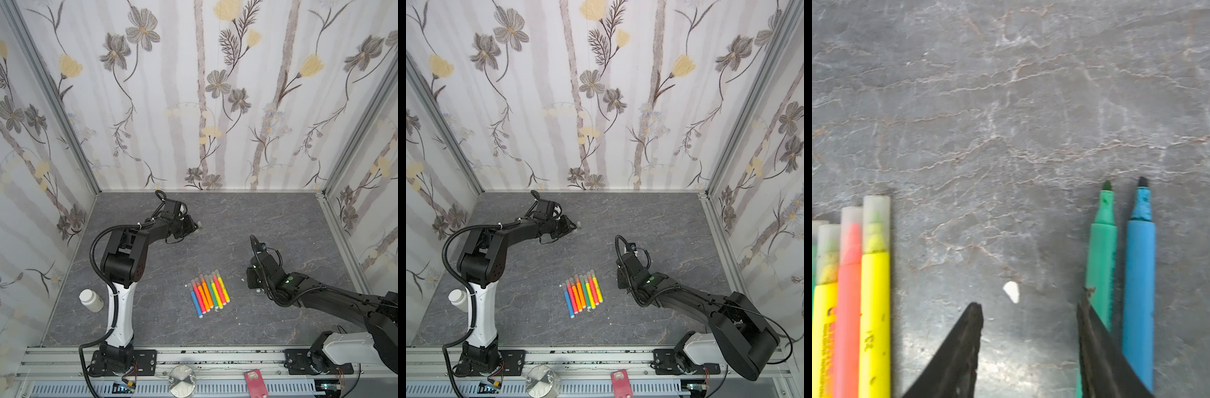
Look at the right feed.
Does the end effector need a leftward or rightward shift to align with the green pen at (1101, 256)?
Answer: right
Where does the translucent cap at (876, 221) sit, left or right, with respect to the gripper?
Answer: left
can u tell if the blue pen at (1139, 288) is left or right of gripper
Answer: right
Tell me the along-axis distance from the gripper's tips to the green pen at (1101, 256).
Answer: about 3.7 cm
